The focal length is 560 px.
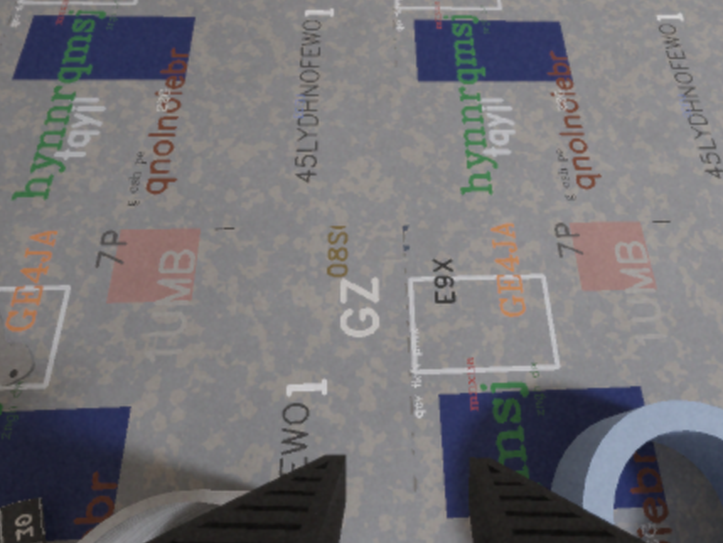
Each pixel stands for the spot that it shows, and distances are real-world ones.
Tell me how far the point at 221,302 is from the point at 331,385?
0.076 m

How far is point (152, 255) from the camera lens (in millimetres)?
327

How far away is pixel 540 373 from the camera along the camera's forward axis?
0.976 ft

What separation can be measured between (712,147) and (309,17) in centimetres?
29.3

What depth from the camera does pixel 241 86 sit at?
369 millimetres

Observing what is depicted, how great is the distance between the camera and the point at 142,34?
38.6 centimetres

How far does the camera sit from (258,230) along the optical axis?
331mm

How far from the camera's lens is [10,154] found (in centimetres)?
35.3

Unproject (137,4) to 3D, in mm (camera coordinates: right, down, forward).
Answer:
(-159, -191, 397)

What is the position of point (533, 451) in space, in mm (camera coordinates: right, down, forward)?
(87, 90, 284)

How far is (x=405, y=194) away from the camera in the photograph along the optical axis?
1.108 ft

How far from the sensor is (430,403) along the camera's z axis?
29.4 centimetres

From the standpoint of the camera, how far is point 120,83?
371 mm

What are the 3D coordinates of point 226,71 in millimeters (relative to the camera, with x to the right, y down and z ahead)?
(-91, -135, 374)
